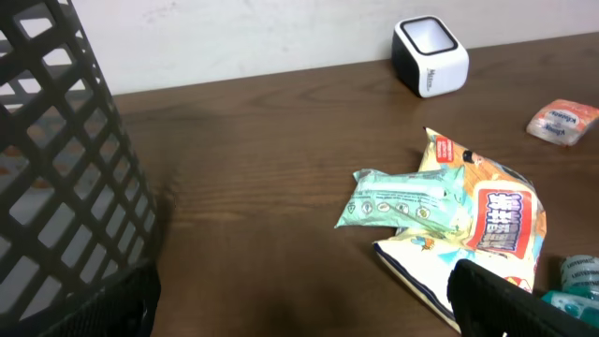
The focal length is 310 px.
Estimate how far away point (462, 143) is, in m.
0.405
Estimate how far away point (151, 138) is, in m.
0.479
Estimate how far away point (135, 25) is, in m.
0.520
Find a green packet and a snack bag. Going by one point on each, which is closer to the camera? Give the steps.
Green packet: pixel (415, 200), depth ≈ 28.4 cm
Snack bag: pixel (560, 123), depth ≈ 37.1 cm
Depths: 28.4 < 37.1
Closer: green packet
